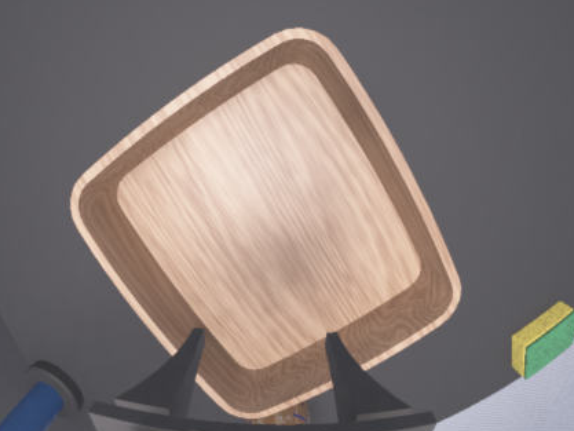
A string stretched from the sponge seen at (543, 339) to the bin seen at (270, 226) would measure 34.7 cm.
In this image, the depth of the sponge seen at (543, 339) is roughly 27.1 cm.
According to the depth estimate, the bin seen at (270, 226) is 26.5 cm from the camera.
